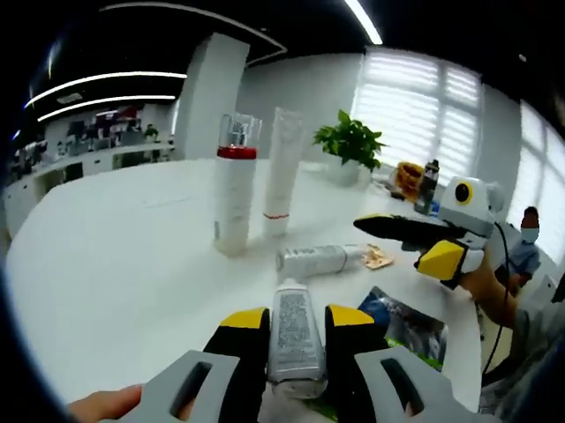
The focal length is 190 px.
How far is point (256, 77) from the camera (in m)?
2.835
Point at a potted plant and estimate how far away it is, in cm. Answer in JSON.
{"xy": [351, 144], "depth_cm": 79.9}
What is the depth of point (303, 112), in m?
2.462
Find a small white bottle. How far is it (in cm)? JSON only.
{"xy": [236, 160], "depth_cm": 17.7}
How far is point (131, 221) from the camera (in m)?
0.234
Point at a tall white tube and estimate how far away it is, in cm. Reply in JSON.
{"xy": [287, 140], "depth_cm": 23.1}
